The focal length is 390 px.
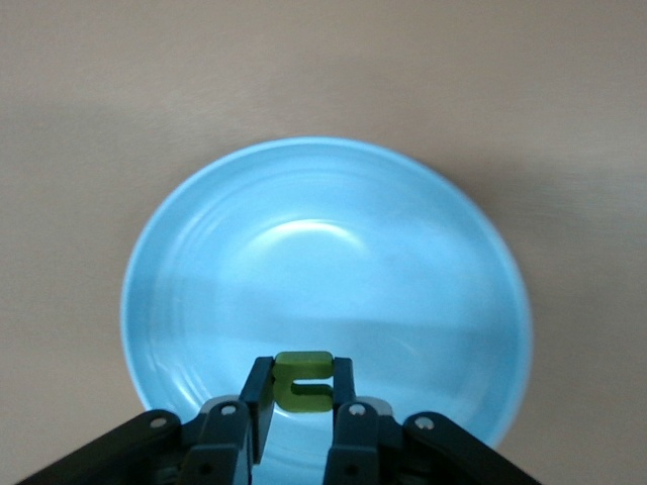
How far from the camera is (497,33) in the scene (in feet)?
0.581

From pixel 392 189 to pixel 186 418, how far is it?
168 millimetres

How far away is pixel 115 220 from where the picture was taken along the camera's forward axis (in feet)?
0.711

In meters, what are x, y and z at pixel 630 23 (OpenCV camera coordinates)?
(0.132, -0.097, 0.170)

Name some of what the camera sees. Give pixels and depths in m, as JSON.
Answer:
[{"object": "blue plate", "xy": [203, 263], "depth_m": 0.208}]

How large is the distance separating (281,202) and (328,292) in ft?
0.173

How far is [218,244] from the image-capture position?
0.673 feet

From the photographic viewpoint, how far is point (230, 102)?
0.197 metres

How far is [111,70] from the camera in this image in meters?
0.200

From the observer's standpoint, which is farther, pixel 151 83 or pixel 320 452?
pixel 320 452

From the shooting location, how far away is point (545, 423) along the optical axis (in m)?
0.212

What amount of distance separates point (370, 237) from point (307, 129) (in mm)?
62

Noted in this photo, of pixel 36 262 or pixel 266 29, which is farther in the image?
pixel 36 262

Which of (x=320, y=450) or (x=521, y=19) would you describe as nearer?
(x=521, y=19)

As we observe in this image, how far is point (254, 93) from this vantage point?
194 millimetres

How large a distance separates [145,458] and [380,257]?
13.3 centimetres

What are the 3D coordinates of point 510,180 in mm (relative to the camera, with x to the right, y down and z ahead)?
(89, -32, 189)

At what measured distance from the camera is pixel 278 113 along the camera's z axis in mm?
195
